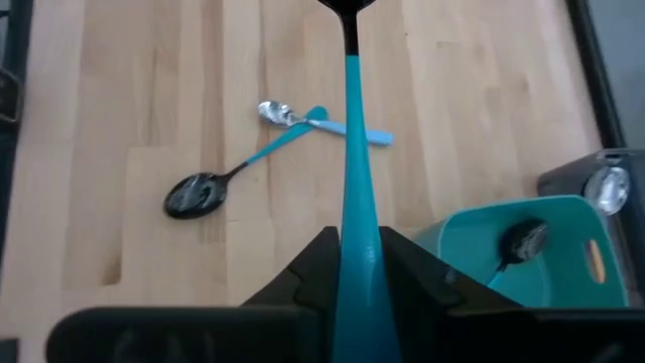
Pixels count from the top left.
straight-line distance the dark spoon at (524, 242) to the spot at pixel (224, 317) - 423 mm
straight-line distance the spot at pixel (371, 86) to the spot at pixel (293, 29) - 117 mm
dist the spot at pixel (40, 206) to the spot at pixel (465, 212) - 394 mm
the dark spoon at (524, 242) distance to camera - 376 mm
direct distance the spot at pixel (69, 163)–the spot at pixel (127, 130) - 60 mm
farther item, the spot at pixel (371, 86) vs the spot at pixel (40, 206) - The spot at pixel (371, 86)
